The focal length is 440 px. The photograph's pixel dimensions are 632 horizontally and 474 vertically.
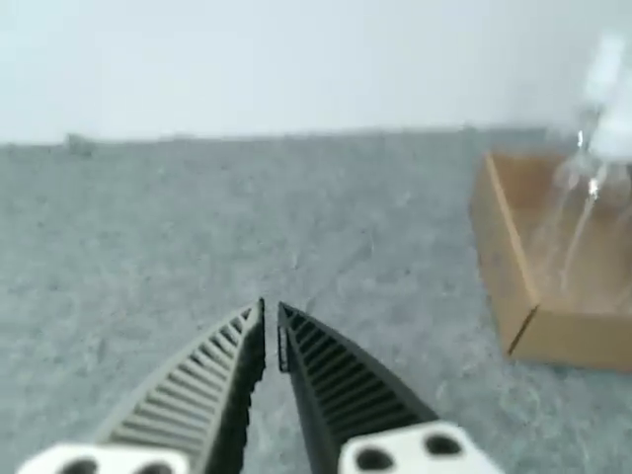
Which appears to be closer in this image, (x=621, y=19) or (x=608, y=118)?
(x=608, y=118)

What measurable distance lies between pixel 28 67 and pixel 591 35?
63.4 cm

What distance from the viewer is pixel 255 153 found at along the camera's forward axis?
507mm

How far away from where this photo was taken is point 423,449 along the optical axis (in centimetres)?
7.3

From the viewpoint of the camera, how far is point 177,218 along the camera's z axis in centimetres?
41.9

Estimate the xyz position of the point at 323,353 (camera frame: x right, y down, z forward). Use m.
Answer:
(0.002, 0.026, 0.104)

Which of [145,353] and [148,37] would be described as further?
[148,37]

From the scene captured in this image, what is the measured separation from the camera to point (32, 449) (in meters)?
0.264

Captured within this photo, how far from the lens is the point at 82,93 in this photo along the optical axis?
0.519 meters

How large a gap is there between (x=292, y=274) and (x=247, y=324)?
0.258 m

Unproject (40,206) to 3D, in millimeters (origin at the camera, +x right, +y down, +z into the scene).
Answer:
(-262, -33, 428)

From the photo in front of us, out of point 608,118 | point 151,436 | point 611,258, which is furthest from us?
point 611,258

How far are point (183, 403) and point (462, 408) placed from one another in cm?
24.3

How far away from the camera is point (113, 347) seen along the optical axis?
12.55 inches

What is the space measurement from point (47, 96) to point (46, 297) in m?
0.287

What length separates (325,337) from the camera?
0.109 m

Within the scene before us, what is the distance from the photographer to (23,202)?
43.2 cm

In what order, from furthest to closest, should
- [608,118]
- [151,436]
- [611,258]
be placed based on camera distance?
[611,258] > [608,118] > [151,436]

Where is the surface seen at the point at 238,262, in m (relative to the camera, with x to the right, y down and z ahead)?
(-0.064, 0.018, 0.377)

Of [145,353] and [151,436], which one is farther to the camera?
[145,353]

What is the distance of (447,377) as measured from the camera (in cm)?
30.1

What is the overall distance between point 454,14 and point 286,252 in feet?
1.091

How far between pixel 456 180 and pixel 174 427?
44.3 centimetres
